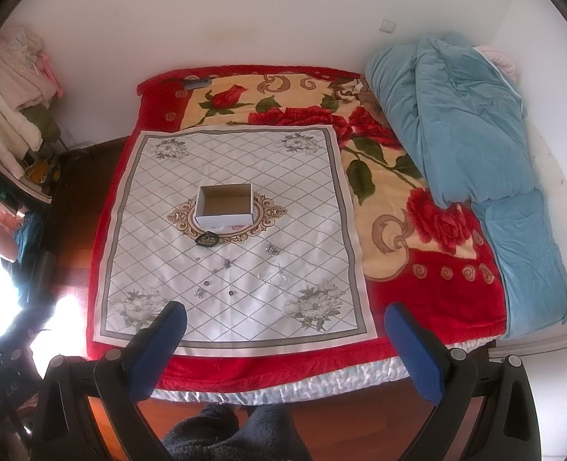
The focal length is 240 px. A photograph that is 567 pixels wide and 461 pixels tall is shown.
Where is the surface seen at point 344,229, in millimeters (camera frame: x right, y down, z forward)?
(204, -3, 776)

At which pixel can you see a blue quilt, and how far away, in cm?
[467, 144], 72.2 cm

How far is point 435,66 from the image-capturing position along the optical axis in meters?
0.769

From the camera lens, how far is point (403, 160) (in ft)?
3.104

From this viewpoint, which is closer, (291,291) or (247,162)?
(291,291)

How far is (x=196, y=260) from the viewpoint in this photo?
0.698m

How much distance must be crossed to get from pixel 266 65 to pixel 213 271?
3.855 feet

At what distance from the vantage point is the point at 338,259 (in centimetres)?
72.4

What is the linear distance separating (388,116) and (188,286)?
1.124m

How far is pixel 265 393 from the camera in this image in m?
0.563

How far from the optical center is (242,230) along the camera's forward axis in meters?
0.748

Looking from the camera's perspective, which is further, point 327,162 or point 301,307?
point 327,162

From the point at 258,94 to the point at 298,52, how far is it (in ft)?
1.236

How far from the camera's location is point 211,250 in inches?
28.14

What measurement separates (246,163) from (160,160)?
35.7 centimetres

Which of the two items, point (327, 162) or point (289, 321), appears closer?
point (289, 321)

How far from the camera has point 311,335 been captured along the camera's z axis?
61.3 centimetres

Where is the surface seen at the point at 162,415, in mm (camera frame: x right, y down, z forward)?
(-621, 932, 803)
